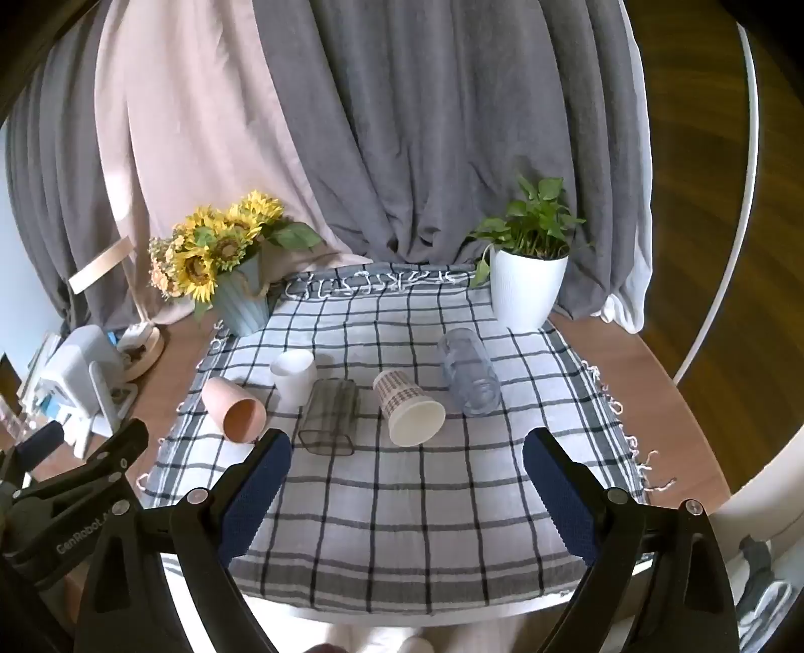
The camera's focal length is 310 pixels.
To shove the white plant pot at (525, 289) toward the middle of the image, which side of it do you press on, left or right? right
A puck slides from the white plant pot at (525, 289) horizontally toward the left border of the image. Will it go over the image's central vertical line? yes
